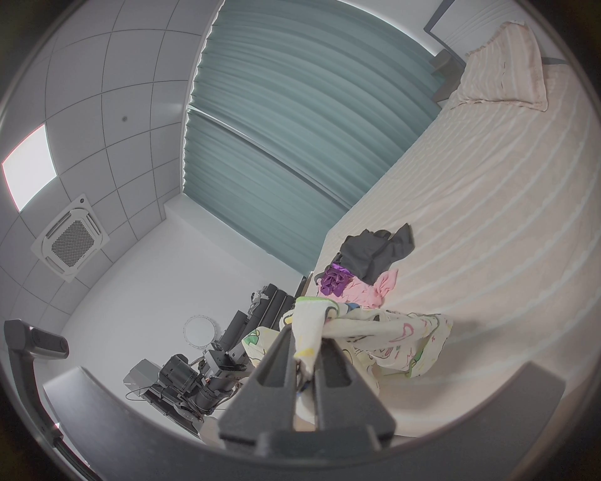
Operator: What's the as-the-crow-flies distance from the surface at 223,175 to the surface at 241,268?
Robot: ~1.51 m
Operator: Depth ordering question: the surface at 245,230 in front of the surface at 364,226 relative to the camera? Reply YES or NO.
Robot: NO
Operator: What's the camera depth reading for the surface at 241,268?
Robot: ~2.63 m
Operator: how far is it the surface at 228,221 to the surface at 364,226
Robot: ~2.43 m
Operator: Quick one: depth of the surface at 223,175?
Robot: ~2.11 m
